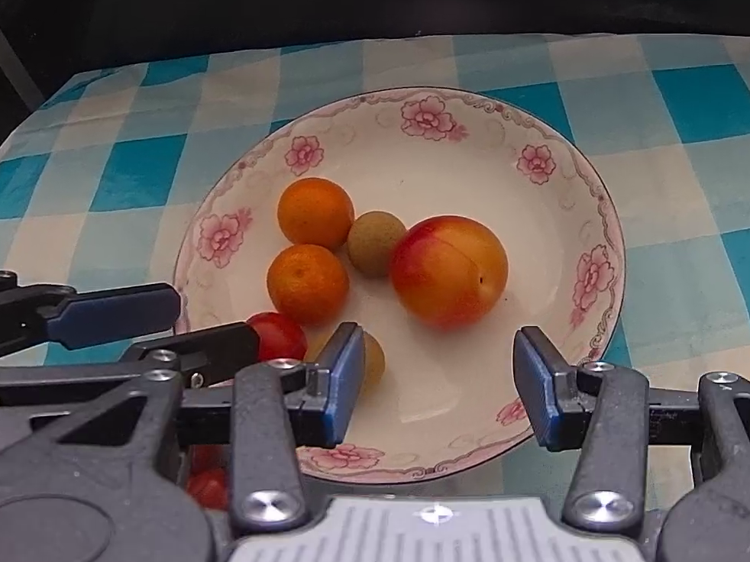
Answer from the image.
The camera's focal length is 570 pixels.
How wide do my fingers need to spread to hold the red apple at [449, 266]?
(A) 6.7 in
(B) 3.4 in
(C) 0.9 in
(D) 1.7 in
D
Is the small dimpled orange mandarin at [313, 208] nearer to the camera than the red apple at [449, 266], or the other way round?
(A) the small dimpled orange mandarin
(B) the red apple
B
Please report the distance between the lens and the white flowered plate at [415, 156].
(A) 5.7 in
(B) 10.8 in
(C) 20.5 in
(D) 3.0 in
B
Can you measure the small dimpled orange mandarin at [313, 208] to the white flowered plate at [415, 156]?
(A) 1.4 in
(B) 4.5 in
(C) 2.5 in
C
